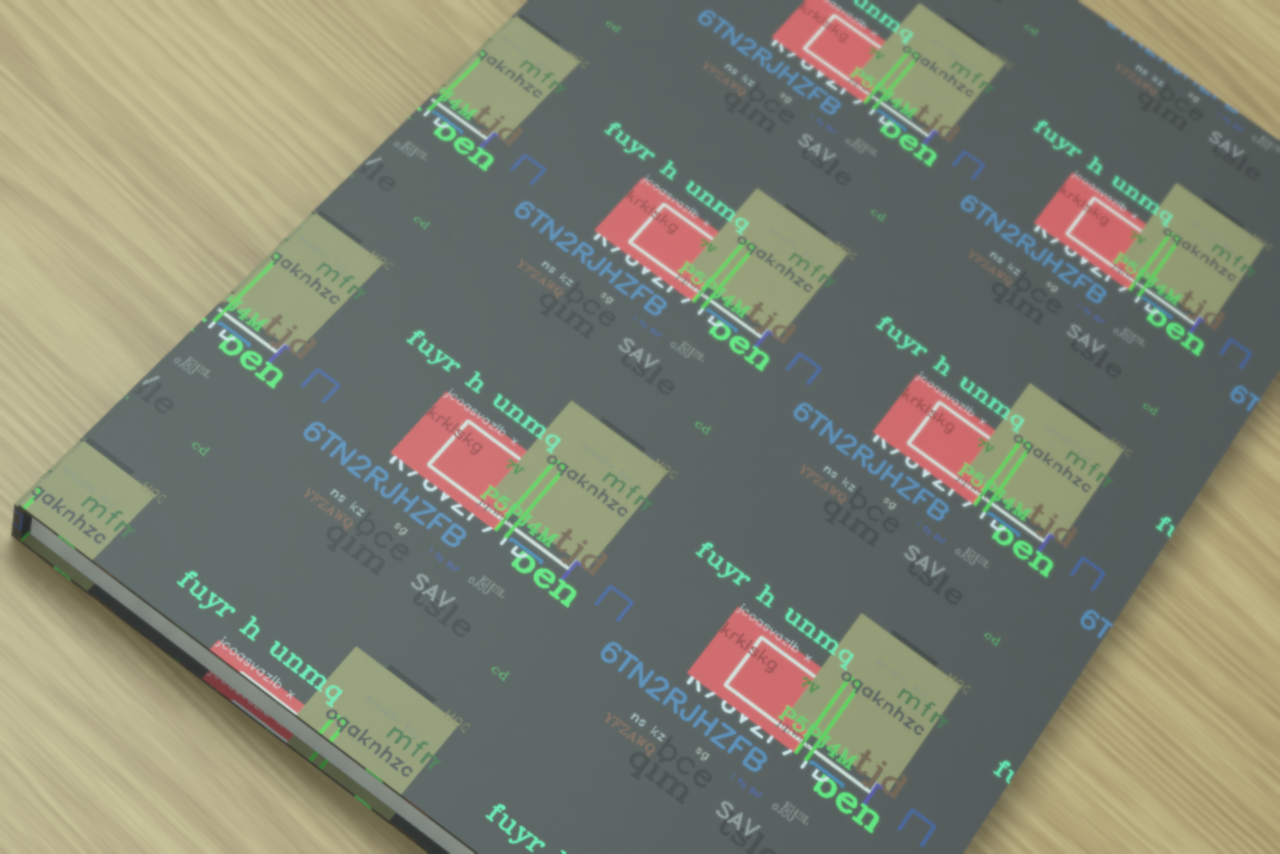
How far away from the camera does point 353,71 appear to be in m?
0.518

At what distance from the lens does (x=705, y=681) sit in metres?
0.455

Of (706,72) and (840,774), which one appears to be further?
(706,72)

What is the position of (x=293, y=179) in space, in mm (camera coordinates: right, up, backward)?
(-66, 47, -501)

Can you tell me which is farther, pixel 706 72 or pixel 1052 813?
pixel 706 72

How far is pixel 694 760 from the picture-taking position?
44.7cm

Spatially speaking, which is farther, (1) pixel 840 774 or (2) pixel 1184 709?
(2) pixel 1184 709

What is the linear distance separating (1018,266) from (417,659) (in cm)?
15.2

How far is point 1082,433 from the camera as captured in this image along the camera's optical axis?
0.502 metres

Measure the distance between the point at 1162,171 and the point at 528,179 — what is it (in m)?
0.135

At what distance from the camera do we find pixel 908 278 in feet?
1.674

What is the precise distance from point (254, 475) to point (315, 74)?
0.324ft

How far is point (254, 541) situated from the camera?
1.467 ft

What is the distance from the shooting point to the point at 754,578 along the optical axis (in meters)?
0.468

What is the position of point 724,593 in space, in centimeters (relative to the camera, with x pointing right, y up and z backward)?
(1.5, -2.9, -46.5)

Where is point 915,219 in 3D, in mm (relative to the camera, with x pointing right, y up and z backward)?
(54, 41, -518)

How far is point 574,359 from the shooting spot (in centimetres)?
48.2

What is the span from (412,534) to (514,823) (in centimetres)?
5.5

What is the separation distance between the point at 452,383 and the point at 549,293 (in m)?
0.028

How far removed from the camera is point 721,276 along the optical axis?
499 millimetres

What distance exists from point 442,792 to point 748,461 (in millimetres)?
88
